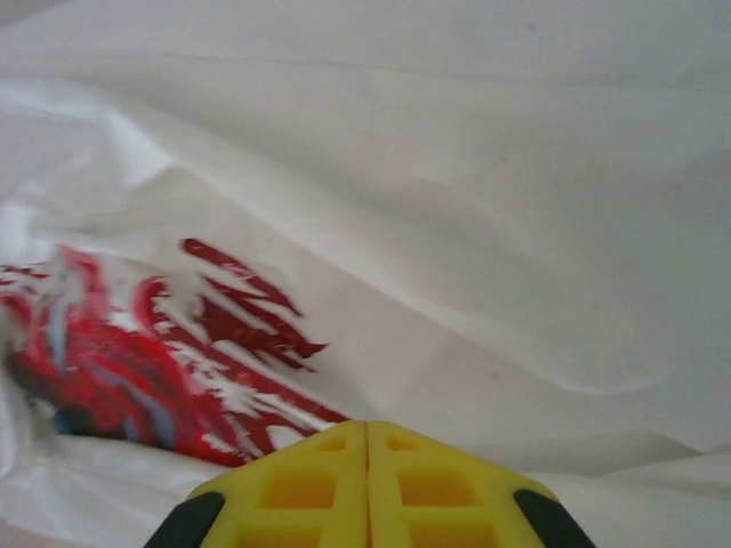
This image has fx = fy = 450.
point (184, 345) camera depth	17.8 centimetres
measured depth of the cloth at (480, 228)	13.1 centimetres
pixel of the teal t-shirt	no teal t-shirt visible
